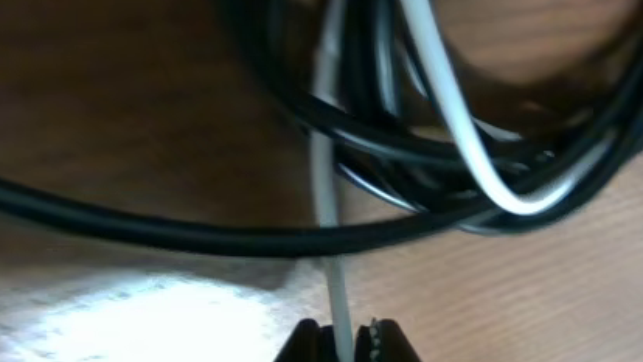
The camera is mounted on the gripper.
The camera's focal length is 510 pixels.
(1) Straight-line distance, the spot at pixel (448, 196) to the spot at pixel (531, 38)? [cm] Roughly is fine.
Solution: Roughly 4 cm
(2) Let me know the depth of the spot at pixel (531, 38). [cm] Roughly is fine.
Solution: Roughly 10 cm
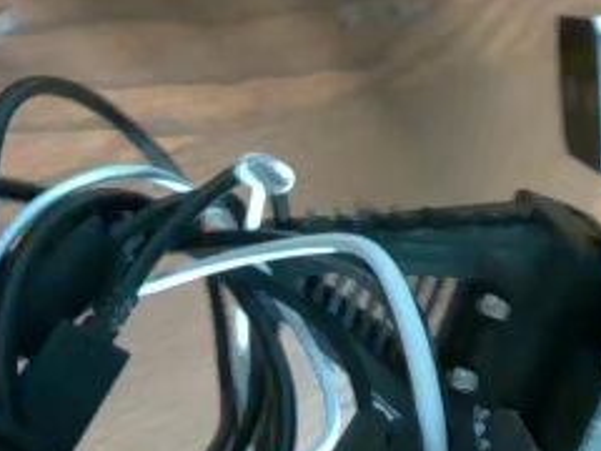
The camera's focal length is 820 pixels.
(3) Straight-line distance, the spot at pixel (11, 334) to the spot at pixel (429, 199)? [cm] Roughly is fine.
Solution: Roughly 36 cm
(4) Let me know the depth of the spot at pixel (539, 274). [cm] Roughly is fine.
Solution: Roughly 19 cm
